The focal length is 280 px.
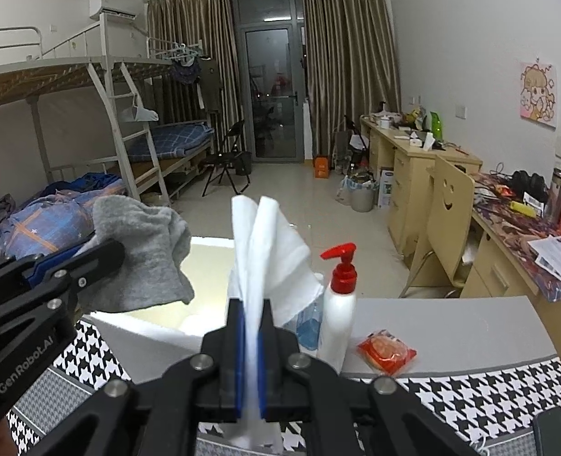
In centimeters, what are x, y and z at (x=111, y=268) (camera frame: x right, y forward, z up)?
(-9.6, 13.8, -2.3)

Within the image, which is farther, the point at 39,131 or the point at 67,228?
the point at 39,131

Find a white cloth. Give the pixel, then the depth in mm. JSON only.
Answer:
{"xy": [271, 243], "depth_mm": 140}

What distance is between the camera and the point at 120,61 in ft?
4.899

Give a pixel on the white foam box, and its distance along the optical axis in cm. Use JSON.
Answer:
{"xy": [139, 325], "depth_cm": 22.2}

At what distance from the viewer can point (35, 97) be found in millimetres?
1509

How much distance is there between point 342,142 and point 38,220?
2.985 meters

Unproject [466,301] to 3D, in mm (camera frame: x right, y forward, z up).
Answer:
(363, 439, -136)

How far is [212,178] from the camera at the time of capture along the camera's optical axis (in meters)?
3.299

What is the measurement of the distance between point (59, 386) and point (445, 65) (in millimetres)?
2749

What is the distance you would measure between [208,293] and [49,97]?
270.2 centimetres

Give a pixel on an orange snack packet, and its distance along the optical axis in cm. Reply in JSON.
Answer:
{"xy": [387, 350], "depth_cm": 34.4}

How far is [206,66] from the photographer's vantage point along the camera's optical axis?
2852 mm

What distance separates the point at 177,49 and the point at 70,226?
2.310 meters

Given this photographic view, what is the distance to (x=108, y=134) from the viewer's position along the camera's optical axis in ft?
8.567

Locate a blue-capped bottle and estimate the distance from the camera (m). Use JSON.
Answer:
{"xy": [307, 325], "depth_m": 0.374}

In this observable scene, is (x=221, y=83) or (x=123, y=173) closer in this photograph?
(x=123, y=173)

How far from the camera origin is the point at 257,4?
2836 mm

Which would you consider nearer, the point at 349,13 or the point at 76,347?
the point at 76,347

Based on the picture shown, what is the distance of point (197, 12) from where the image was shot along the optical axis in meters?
2.763

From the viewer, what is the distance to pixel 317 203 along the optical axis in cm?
266.0

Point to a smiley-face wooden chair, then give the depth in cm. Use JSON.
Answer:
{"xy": [449, 202], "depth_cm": 96.7}
